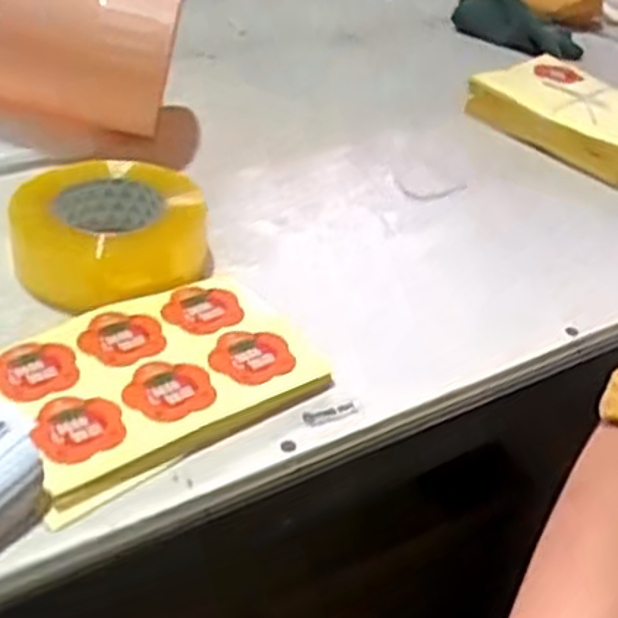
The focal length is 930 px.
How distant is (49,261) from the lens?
0.610 meters

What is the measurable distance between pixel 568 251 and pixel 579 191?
0.069 meters

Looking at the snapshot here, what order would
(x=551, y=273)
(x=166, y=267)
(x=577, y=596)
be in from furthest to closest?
(x=551, y=273) > (x=166, y=267) > (x=577, y=596)

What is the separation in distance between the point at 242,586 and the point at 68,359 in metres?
0.254

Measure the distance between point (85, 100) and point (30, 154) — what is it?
0.240ft

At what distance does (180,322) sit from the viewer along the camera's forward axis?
0.626 metres

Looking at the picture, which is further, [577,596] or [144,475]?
[144,475]

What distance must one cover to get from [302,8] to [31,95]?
1.600 ft

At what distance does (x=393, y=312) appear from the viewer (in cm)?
69.1

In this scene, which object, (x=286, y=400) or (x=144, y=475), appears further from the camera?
(x=286, y=400)

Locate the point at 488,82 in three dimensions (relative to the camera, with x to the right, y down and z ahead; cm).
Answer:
(18.5, -23.4, 93.7)

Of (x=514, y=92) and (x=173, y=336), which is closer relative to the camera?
(x=173, y=336)

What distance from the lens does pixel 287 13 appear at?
1.176 m

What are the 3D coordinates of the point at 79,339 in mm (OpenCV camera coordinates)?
(-146, 19, 599)

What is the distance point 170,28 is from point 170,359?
14.66 inches

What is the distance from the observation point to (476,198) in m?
0.808

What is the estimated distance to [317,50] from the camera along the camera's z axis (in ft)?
3.603

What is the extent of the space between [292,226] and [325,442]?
243 mm

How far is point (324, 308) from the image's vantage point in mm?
663

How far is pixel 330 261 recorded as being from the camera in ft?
2.337

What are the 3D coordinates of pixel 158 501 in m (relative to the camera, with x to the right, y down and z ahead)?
(-0.082, 0.105, 0.520)

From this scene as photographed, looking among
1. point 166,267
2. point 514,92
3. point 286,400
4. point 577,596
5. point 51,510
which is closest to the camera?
point 577,596

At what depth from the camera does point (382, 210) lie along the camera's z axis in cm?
79.5
